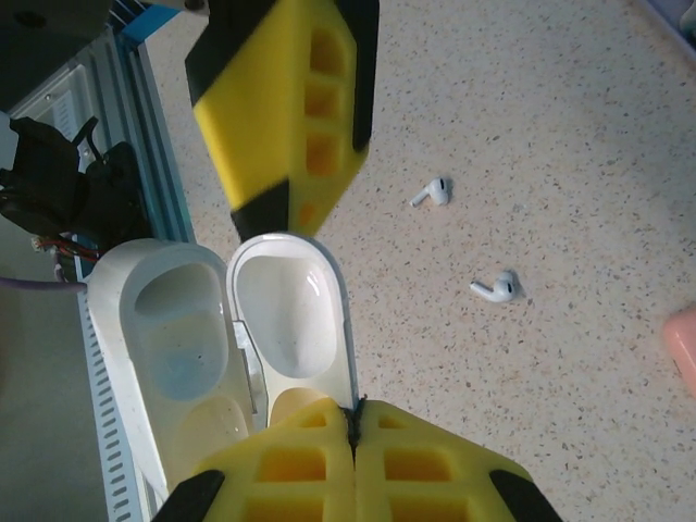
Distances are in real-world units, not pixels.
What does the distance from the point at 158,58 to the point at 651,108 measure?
1.774ft

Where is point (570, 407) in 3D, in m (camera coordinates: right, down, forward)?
(0.146, 0.094, 0.280)

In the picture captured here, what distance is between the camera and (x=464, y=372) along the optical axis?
1.017 ft

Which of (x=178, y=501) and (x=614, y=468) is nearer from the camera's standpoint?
(x=178, y=501)

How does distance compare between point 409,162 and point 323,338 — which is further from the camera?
point 409,162

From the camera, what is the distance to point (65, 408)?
1.502 feet

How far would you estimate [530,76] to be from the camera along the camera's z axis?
13.66 inches

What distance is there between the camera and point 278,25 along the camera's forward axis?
0.288 ft

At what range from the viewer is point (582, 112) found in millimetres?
324

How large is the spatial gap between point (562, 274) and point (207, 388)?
0.886 feet

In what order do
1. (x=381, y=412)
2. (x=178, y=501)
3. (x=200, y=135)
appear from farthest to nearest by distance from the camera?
1. (x=200, y=135)
2. (x=381, y=412)
3. (x=178, y=501)

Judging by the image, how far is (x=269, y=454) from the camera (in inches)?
2.72

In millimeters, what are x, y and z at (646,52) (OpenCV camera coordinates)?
(223, -160, 317)

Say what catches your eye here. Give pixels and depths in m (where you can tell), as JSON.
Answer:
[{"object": "pink case", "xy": [684, 347]}, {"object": "white charging case", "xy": [163, 337], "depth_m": 0.105}]

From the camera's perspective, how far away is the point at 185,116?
0.491 m

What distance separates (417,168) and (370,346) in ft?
0.511

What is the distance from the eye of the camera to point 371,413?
0.082m

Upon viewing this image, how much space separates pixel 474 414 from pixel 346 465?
0.867 ft
